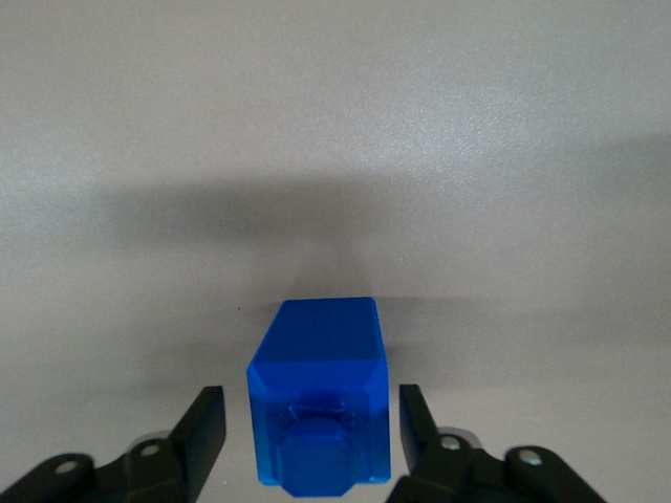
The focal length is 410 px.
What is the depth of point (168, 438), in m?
0.110
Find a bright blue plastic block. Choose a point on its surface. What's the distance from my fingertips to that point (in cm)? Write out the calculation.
Where the fingertips would meet: at (314, 390), depth ≈ 15.5 cm
Bright blue plastic block: at (318, 374), depth ≈ 13.0 cm
Ahead = object depth - fingertip depth = 13.0 - 15.5 = -2.5 cm
Right of the fingertips ≈ 0.3 cm
Down from the fingertips ≈ -1.4 cm
Total distance = √(ahead² + right² + down²) = √((-2.5)² + 0.3² + (-1.4)²) = 2.9 cm
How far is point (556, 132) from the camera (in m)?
0.177
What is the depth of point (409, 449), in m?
0.121
